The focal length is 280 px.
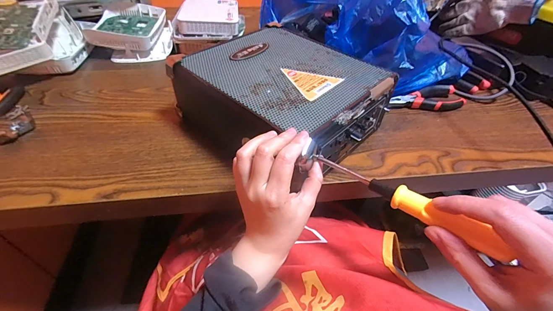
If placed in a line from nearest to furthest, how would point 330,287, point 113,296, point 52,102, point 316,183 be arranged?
point 330,287 → point 316,183 → point 52,102 → point 113,296

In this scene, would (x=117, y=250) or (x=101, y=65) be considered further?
(x=117, y=250)

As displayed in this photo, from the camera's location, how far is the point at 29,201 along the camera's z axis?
1.037 ft

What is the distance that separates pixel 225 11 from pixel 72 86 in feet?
1.06

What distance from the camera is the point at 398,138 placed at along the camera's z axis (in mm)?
419

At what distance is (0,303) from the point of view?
2.157ft

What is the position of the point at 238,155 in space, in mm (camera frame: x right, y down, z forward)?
(-35, 0, 255)

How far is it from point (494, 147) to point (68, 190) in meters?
0.57

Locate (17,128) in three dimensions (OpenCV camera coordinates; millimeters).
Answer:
(-362, -37, 388)

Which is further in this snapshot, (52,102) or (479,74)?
(479,74)

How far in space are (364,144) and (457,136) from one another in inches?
5.86

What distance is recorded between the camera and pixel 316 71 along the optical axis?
369mm

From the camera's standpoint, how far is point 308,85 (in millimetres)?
343

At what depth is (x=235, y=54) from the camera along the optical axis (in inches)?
15.34

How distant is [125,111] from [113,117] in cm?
2.0

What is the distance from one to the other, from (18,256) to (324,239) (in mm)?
830

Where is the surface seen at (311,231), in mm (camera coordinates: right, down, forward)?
(43, 95, 345)

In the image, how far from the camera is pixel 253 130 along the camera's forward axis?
0.31 metres

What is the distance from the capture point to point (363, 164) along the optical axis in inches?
14.93

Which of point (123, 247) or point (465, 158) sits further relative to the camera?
point (123, 247)

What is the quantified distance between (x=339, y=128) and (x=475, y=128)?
0.28m

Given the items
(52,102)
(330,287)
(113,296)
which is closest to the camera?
(330,287)

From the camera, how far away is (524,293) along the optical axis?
17.2 centimetres
